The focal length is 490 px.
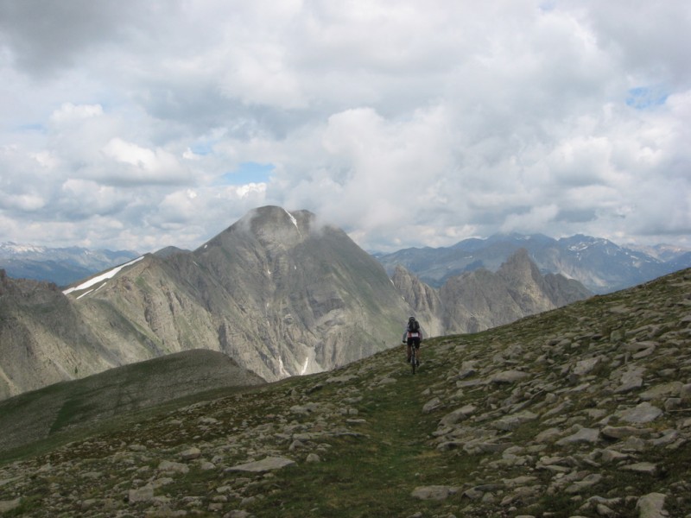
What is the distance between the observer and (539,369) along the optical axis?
1018 inches

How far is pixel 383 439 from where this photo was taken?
2266 cm

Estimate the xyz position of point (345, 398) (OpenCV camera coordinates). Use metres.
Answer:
(-0.03, 9.09, 31.72)

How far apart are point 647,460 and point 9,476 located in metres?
27.0

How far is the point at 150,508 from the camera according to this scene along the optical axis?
51.5ft

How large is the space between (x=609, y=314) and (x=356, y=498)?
25056 millimetres

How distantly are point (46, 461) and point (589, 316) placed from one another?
35.6 metres

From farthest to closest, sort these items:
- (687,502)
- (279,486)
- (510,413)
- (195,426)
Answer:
(195,426)
(510,413)
(279,486)
(687,502)

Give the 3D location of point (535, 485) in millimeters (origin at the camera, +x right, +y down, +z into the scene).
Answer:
(5091, 6061, 13008)

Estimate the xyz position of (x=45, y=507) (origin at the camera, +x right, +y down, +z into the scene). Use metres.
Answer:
(-10.50, 8.68, 17.02)

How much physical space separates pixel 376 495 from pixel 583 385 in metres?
10.6

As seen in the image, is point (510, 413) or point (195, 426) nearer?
point (510, 413)

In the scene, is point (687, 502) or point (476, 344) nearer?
point (687, 502)

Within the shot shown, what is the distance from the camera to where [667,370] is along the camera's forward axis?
18.1 metres

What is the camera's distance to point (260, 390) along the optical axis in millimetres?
47438

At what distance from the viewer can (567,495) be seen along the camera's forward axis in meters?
12.0

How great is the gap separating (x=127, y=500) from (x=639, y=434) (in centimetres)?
1661

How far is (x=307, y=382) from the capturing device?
44438 mm

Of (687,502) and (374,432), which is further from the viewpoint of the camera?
(374,432)

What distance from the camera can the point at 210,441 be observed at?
24.7 m

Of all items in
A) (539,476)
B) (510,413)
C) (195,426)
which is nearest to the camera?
(539,476)

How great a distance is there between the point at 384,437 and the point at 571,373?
9146mm

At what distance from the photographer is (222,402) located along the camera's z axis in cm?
3878
